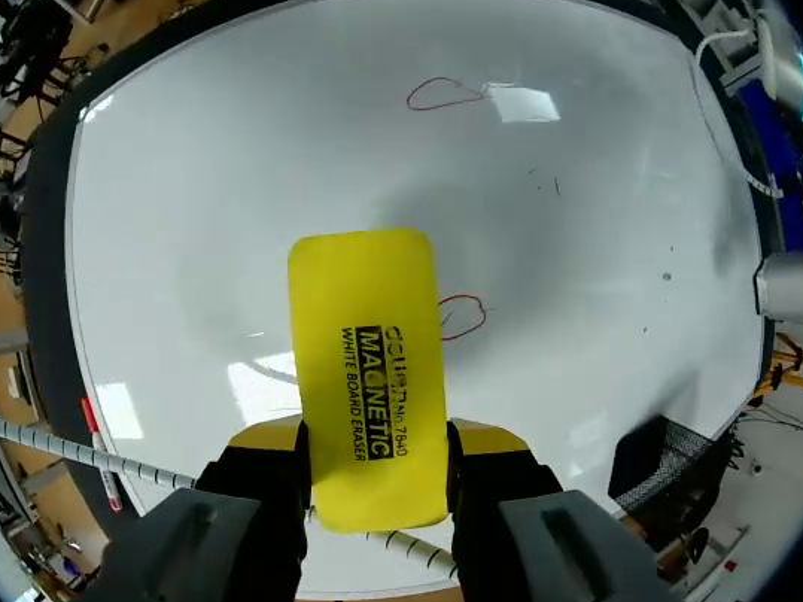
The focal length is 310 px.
**width of the yellow eraser at pixel (362, 286) in centimetres?**
4.6

